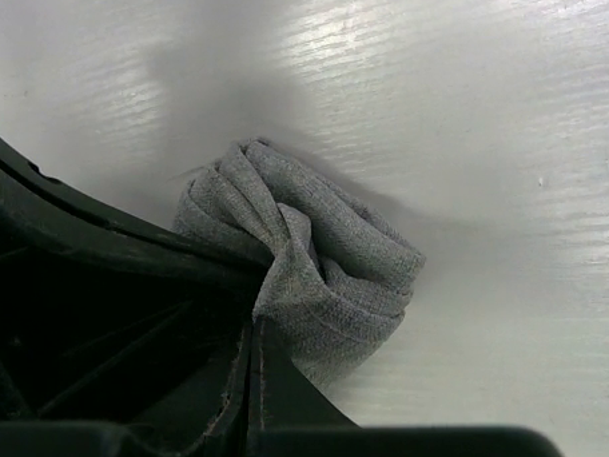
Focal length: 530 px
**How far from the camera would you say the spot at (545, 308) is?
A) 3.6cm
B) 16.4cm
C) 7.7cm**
B

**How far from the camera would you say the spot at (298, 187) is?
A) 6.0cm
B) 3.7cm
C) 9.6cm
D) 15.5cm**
D

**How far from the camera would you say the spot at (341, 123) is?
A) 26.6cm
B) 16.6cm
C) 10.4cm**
B

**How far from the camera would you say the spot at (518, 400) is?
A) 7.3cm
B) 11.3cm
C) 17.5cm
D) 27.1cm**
C

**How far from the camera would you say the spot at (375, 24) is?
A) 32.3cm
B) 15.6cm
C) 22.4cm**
B

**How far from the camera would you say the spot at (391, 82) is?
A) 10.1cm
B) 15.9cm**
B

